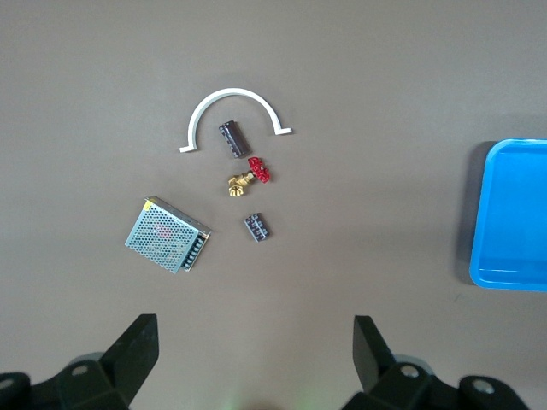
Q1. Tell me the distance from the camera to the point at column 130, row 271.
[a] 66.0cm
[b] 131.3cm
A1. [a]

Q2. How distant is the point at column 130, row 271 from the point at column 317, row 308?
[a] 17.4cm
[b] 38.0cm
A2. [b]

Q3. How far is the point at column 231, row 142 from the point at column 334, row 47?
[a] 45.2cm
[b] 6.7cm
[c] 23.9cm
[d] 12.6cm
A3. [c]

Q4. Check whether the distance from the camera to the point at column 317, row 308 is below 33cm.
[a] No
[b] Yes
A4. [a]

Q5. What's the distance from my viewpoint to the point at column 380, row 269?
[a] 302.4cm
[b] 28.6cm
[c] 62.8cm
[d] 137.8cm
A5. [c]

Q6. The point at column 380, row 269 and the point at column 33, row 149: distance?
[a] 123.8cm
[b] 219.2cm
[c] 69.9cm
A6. [c]

